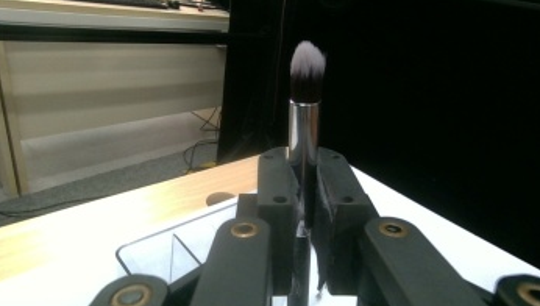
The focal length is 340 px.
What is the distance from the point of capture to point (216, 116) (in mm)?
2124

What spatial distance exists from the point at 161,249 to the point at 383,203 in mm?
370

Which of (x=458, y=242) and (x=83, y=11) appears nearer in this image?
(x=458, y=242)

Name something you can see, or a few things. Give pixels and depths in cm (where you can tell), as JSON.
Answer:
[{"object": "organizer", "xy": [172, 249], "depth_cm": 24.2}, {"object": "brush", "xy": [306, 124]}]

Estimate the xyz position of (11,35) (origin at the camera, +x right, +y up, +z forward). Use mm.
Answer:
(-589, 269, 762)

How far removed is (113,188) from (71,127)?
33.0 cm

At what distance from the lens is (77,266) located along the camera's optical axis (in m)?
0.31

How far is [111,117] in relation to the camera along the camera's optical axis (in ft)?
4.73

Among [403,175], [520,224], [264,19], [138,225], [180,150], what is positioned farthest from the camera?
[180,150]

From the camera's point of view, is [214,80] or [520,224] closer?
[520,224]

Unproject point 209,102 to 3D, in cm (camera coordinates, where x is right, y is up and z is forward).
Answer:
(-31.9, 26.9, 180.0)

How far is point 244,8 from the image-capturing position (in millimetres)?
1235

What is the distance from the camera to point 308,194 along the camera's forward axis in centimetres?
9.0

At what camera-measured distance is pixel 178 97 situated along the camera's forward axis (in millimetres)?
1644

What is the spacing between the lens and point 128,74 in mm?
1405

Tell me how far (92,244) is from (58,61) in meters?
1.09

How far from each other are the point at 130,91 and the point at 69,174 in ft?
1.56

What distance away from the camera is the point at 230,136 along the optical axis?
1.49 metres
